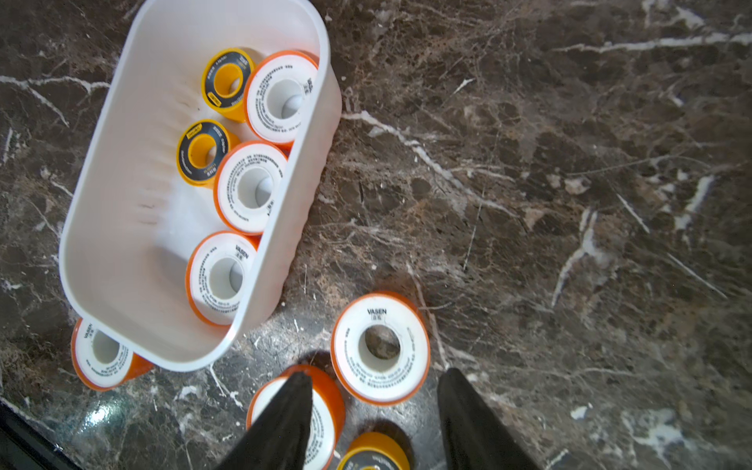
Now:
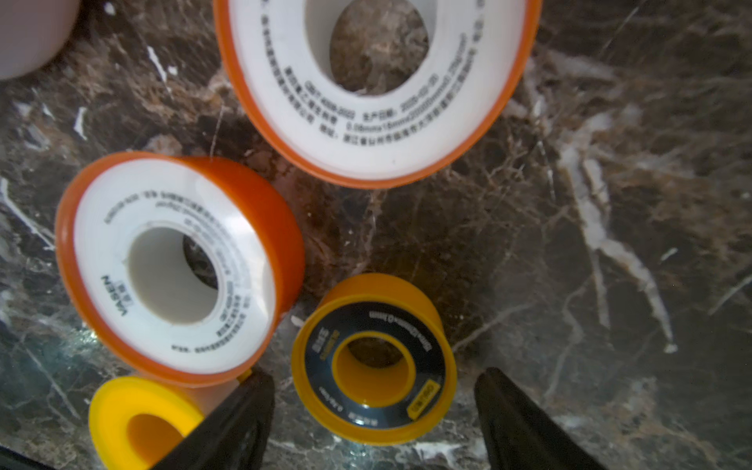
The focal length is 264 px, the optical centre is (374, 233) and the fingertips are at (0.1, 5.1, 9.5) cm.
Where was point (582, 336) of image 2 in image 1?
out of view
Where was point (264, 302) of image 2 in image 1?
[328, 444]
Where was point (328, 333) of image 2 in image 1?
[353, 464]
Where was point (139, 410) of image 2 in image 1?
out of view
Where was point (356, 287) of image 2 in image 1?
[367, 442]
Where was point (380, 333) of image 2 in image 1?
[377, 467]
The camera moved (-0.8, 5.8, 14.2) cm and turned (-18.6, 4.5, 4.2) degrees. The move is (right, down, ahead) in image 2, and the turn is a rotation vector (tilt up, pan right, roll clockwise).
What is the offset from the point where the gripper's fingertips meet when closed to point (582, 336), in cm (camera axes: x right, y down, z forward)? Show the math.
In image 1: out of view, so can't triangulate
Depth by eye ~ 9.8 cm
Right of the camera ~ 7.7 cm
Down from the camera ~ 3.6 cm
From the fingertips = (right, down, depth) - fingertips = (7.7, 3.6, 9.8) - (0.1, 5.1, 9.5) = (7.6, -1.5, 0.3) cm
Would closing now pinch that exact spot? no
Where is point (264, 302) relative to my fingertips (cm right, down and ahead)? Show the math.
In image 1: (328, 444)
Lens distortion: small
Corrected for the turn = (328, 444) rotated by (18.6, -4.5, -4.2) degrees = (326, 334)
Shift in x = 326 - 264 = 62 px
Pixels from centre = 326 - 374 = -48 px
Depth = (focal length * move right - pixels from centre * move ahead) / shift = (264 * (-0.8) - (-48) * 14.2) / 62 = (-211.2 - (-681.6)) / 62 = 470.4 / 62 = 7.6 cm
Right of the camera = (x - centre x) * depth / focal length = (264 - 374) * 7.6 / 264 = -3.2 cm
Down from the camera = (y - centre y) * depth / focal length = (302 - 233) * 7.6 / 264 = 2.0 cm
From the fingertips = (right, down, depth) - fingertips = (-3.2, 2.0, 7.6) - (0.1, 5.1, 9.5) = (-3.3, -3.1, -1.9) cm
Would closing now pinch that exact spot? no
